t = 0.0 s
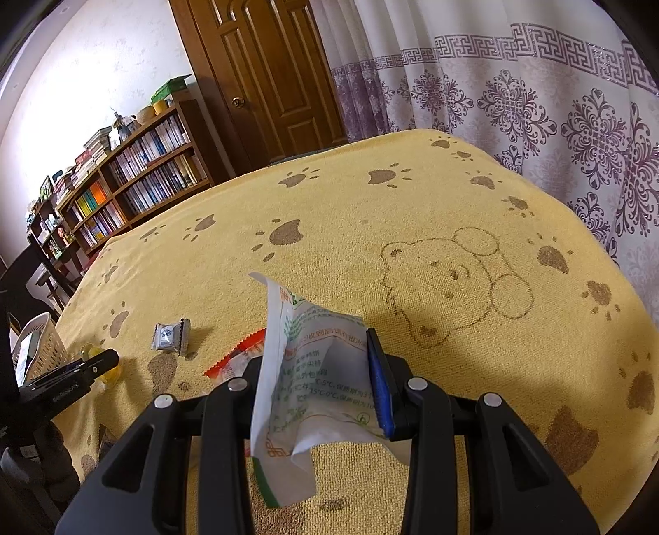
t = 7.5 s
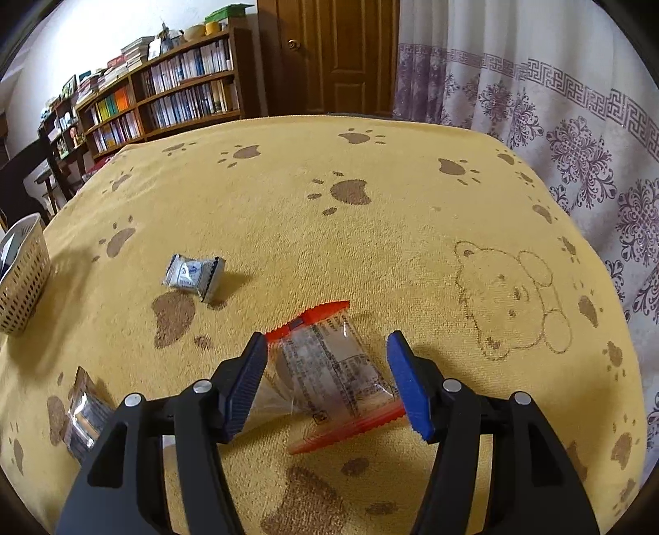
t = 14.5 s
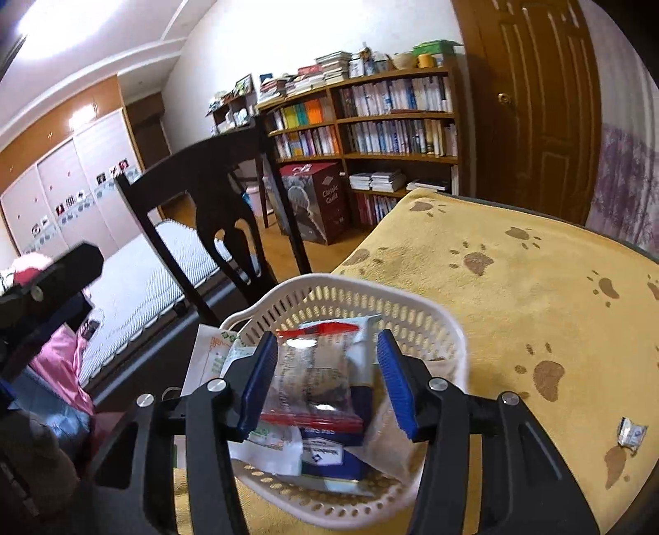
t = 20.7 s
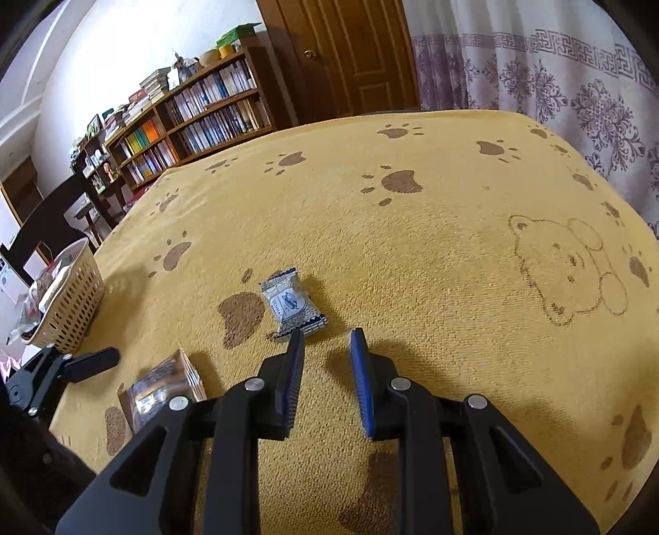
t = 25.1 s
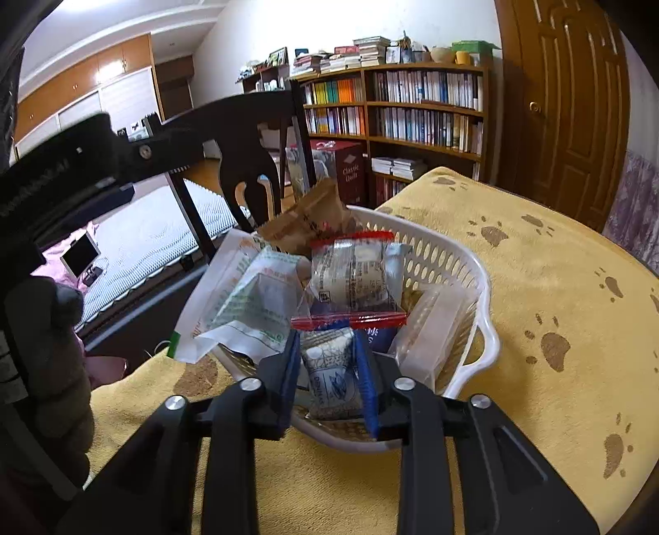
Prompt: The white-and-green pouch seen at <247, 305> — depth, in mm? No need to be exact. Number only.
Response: 139

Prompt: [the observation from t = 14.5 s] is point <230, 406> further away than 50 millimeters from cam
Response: Yes.

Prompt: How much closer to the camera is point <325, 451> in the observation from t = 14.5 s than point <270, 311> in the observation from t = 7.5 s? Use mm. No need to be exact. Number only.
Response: 35

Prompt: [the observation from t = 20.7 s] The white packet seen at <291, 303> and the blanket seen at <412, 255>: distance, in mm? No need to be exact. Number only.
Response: 84

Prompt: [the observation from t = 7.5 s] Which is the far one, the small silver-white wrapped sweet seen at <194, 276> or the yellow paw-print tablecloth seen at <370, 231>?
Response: yellow paw-print tablecloth

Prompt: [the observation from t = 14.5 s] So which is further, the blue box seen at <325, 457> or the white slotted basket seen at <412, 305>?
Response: white slotted basket

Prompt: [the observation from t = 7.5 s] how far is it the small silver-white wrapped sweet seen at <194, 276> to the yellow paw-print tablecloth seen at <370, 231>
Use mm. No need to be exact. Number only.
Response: 131

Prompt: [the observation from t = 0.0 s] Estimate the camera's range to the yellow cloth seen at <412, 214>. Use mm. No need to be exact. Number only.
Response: 229

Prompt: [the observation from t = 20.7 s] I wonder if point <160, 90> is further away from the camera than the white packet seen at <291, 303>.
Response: Yes.

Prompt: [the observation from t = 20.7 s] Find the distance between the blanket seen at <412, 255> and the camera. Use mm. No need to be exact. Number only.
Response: 161

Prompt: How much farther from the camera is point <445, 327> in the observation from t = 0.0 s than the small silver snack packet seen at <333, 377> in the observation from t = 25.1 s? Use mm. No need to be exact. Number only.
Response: 32

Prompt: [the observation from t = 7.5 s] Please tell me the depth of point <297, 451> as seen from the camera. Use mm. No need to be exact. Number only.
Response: 98

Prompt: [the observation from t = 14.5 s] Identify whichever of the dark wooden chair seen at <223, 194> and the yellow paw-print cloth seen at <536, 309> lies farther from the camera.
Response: dark wooden chair

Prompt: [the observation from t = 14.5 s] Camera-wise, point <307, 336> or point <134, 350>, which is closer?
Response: point <307, 336>

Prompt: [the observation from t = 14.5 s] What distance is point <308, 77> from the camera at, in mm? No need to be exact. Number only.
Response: 1367

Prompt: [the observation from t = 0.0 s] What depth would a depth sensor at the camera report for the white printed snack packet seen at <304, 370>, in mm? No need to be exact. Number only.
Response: 90

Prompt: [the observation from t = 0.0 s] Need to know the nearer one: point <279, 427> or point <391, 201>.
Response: point <279, 427>

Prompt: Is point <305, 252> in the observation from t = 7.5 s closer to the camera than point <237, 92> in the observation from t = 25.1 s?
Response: Yes.

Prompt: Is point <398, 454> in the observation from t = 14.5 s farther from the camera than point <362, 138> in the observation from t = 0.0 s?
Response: No.

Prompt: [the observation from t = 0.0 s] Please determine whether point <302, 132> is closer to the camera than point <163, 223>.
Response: No.

